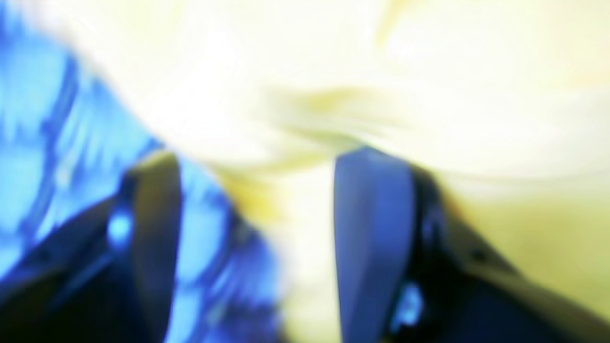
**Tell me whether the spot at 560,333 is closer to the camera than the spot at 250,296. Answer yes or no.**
Yes

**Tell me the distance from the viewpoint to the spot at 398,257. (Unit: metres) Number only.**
0.09

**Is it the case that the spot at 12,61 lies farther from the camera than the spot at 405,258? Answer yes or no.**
Yes

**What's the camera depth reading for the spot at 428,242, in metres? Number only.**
0.09

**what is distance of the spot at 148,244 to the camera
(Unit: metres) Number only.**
0.09

